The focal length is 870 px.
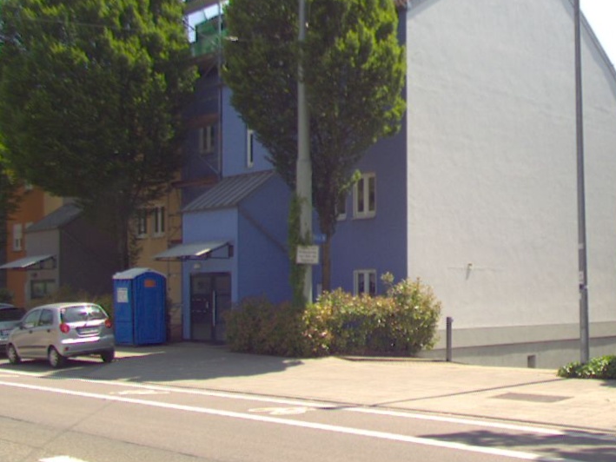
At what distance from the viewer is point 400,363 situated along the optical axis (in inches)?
832

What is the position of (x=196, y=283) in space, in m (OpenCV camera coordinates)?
(-3.33, 1.59, 27.27)

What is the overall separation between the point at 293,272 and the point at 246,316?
2002 millimetres

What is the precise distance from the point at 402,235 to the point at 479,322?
12.8 feet

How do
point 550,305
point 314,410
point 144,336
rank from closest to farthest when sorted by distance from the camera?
1. point 314,410
2. point 144,336
3. point 550,305

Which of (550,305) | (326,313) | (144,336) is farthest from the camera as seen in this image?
(550,305)

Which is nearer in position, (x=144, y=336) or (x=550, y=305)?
(x=144, y=336)

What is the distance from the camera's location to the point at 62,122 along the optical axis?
2754 cm

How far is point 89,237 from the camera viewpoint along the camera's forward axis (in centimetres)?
3470

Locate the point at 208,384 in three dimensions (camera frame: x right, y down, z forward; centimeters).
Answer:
(-193, 296, 1742)

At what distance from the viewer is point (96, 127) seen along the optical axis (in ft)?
90.4

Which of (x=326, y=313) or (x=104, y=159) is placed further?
(x=104, y=159)

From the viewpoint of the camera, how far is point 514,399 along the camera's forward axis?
12.9 m

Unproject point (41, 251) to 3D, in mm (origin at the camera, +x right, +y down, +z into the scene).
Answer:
(-10040, 813, 35015)

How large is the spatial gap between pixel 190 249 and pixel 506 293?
963 centimetres

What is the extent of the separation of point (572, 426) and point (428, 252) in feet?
46.3

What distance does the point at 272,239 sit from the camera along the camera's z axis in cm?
2601

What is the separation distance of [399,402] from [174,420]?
3724mm

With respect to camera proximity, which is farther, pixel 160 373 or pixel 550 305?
pixel 550 305

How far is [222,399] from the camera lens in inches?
565

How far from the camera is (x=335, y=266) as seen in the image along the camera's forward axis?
25759mm

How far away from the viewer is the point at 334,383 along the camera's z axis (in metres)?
16.4

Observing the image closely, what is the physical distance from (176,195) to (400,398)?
797 inches
